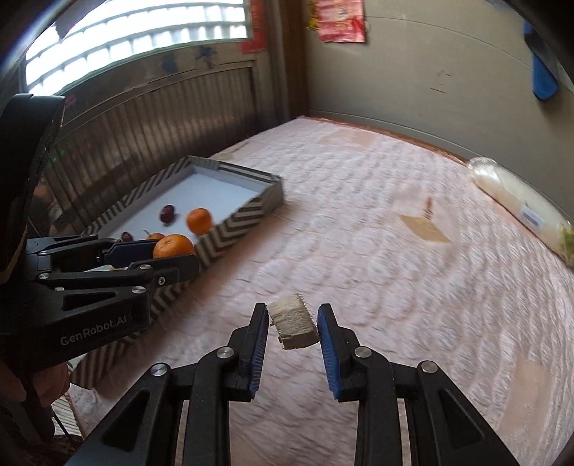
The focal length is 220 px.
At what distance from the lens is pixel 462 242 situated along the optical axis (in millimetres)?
213

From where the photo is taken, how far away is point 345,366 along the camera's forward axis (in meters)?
0.07

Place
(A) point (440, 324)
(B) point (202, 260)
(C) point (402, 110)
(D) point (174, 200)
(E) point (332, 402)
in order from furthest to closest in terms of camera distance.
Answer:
1. (C) point (402, 110)
2. (D) point (174, 200)
3. (B) point (202, 260)
4. (A) point (440, 324)
5. (E) point (332, 402)

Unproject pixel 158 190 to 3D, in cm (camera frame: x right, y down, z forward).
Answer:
(-22.7, -11.3, 32.7)

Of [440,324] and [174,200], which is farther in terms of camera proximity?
[174,200]

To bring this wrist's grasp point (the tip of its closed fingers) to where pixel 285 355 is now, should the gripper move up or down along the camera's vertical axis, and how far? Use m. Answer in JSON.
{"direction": "down", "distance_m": 0.039}

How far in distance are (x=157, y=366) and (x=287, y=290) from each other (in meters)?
0.14

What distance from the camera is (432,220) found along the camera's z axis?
24.3 cm

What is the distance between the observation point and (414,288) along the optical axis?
0.595 feet

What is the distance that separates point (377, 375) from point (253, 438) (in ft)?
0.37

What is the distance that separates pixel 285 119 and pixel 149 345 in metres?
0.79

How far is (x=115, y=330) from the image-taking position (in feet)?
0.21

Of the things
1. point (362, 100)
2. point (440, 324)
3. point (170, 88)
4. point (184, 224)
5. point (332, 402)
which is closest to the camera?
point (332, 402)

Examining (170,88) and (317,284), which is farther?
(170,88)

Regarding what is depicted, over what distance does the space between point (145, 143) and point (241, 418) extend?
534 mm

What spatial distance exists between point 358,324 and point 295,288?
63 millimetres

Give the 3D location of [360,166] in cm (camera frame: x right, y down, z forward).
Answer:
(12.1, -14.8, 33.8)

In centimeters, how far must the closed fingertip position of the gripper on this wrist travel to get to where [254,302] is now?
6.5

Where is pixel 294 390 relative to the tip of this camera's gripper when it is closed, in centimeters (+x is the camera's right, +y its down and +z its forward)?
(0.3, 5.9, 0.6)

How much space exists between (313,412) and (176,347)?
0.12 meters

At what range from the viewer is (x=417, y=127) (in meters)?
0.54

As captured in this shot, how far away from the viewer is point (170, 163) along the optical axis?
1.504ft

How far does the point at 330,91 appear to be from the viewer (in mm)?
624

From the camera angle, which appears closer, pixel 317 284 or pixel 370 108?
pixel 317 284

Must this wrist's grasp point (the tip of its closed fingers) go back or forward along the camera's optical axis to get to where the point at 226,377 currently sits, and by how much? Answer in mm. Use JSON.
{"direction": "back", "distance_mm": 61}

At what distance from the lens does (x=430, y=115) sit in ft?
1.58

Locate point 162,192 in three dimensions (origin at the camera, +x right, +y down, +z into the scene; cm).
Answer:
(-22.1, -11.0, 33.3)
